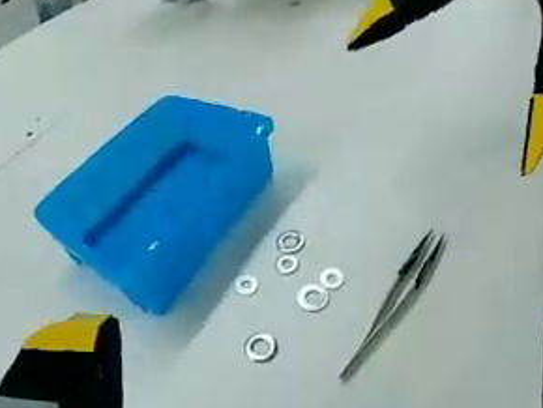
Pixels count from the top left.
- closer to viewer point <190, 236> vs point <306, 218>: point <190, 236>
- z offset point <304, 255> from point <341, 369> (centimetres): 6
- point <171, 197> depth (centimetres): 33
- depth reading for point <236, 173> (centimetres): 28
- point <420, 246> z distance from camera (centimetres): 25
